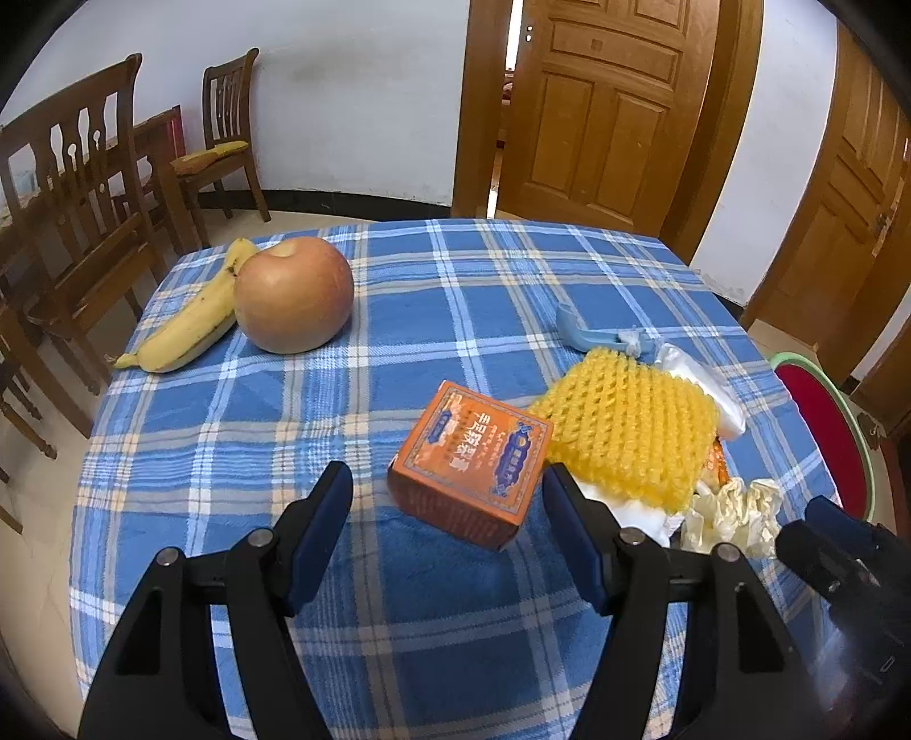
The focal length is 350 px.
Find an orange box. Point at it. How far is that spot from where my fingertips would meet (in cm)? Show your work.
Where the fingertips would meet: pixel (451, 468), depth ≈ 13.1 cm
Orange box: pixel (466, 471), depth ≈ 11.3 cm
Forward = object depth - fingertip depth = 11.3 - 13.1 = -1.8 cm
Right of the fingertips ≈ 0.5 cm
Down from the fingertips ≈ -0.3 cm
Distance = √(forward² + right² + down²) = √((-1.8)² + 0.5² + (-0.3)²) = 1.9 cm
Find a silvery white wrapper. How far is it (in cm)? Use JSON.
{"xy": [672, 361], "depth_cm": 16.6}
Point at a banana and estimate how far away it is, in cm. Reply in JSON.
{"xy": [206, 317], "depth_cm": 17.9}
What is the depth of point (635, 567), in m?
0.062
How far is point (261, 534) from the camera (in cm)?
7.2
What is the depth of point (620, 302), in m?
0.263
